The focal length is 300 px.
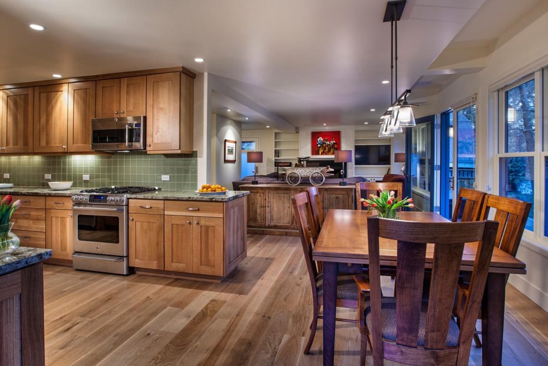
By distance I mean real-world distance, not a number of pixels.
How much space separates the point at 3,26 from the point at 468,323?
3822 mm

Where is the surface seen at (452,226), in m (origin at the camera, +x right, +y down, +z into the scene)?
(0.61, 0.15, 1.01)

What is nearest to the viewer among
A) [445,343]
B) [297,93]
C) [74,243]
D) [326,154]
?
[445,343]

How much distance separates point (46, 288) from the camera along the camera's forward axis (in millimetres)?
2917

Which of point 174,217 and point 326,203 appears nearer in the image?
point 174,217

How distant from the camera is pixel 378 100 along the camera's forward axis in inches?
219

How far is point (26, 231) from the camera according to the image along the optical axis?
364 centimetres

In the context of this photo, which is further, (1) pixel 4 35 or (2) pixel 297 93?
(2) pixel 297 93

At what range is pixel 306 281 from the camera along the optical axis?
3.08 metres

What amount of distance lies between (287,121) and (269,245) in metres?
4.54

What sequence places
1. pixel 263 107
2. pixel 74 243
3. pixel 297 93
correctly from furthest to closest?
pixel 263 107 → pixel 297 93 → pixel 74 243

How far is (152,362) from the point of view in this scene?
71.2 inches

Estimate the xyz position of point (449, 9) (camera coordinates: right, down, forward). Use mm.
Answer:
(1315, -1297, 2233)

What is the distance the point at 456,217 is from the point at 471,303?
1598mm

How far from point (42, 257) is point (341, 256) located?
1.24m

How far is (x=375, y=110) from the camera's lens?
21.9ft

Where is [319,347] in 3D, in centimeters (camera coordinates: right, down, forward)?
(30, 109, 196)

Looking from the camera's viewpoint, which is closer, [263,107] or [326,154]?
[263,107]

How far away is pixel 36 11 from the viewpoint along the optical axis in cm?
231

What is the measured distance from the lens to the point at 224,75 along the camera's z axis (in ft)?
12.8

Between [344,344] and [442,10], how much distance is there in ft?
8.29

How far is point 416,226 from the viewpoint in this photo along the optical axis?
1.03 meters

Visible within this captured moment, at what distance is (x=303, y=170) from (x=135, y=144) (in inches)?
110
